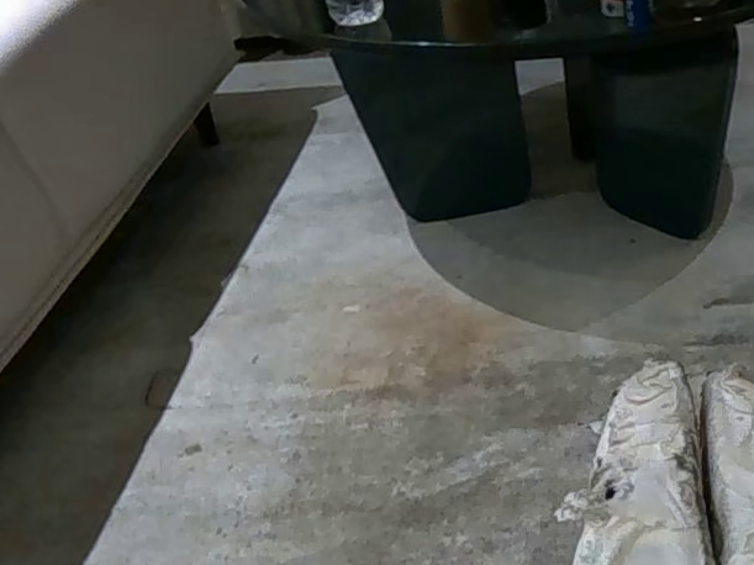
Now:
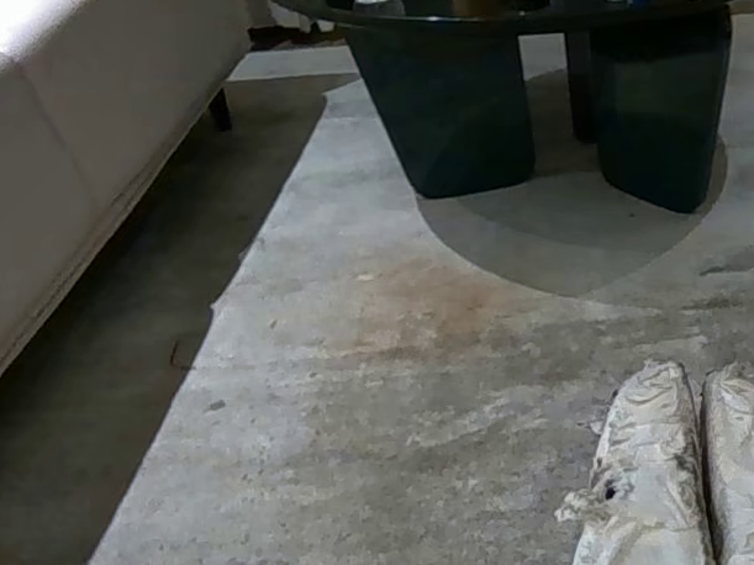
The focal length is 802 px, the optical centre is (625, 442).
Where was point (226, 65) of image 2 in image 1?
[211, 80]
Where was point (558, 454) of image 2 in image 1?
[553, 508]
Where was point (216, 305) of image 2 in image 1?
[195, 337]
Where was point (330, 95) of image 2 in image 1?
[320, 109]
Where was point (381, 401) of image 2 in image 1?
[366, 446]
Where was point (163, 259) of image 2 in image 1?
[142, 286]
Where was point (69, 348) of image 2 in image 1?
[40, 384]
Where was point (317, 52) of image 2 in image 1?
[309, 63]
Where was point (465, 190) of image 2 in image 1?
[458, 212]
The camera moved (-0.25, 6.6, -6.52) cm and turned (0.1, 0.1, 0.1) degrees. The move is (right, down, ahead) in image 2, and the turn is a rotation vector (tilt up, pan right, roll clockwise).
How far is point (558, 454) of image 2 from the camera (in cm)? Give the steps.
In image 1: (553, 508)
Lens distortion: small
Corrected for the turn = (553, 508) rotated by (-0.1, -0.1, -0.1) degrees = (552, 510)
Parallax in y = 510 − 454 = 56 px
Pixels from centre = 510 − 442 = 68 px
Depth = (focal length × move down − pixels from centre × move ahead) / parallax = (802 × 6.6 − 68 × (-6.52)) / 56 = (5293.2 − (-443.36)) / 56 = 5736.56 / 56 = 102.4 cm
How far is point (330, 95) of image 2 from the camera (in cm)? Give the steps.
In image 1: (320, 109)
Lens distortion: small
Corrected for the turn = (320, 109) rotated by (-0.1, -0.1, -0.1) degrees = (318, 111)
Parallax in y = 111 − 95 = 16 px
Pixels from centre = 111 − 442 = -331 px
Depth = (focal length × move down − pixels from centre × move ahead) / parallax = (802 × 6.6 − (-331) × (-6.52)) / 16 = (5293.2 − 2158.12) / 16 = 3135.08 / 16 = 195.9 cm
